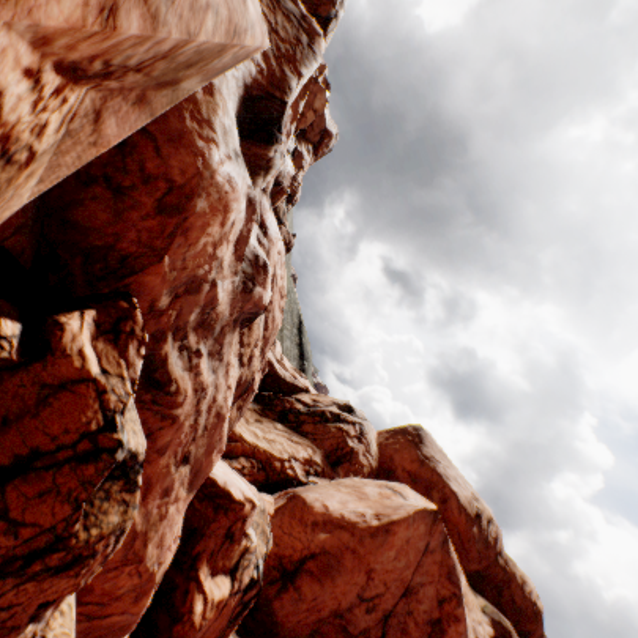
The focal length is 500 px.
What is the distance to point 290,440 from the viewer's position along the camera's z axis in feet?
132

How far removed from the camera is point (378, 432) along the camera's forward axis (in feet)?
160

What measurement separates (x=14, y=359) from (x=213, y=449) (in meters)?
4.39

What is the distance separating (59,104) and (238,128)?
10.5ft

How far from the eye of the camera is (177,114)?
397cm

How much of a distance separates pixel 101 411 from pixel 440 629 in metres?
33.9

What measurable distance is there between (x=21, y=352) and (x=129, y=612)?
5.34m

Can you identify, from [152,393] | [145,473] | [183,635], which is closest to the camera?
[152,393]

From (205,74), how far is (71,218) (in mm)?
1581

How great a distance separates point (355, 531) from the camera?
27.1 metres

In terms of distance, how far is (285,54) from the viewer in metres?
5.73

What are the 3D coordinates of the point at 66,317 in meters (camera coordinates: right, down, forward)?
(-1.93, -0.01, 3.67)

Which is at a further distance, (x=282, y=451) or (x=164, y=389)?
(x=282, y=451)

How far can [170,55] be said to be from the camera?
2.36m

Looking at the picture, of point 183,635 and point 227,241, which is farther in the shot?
point 183,635

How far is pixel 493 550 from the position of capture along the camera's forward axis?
44.5m

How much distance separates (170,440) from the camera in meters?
5.97

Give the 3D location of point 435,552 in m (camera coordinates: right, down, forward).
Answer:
(6.78, 13.91, 31.34)

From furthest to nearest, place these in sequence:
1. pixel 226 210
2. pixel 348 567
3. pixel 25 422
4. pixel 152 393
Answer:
pixel 348 567, pixel 152 393, pixel 226 210, pixel 25 422

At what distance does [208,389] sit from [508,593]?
4636 cm

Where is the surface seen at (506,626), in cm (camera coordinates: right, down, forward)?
(1358, 2263, 3933)

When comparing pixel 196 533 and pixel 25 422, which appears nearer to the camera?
pixel 25 422

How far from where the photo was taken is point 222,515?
1573 centimetres
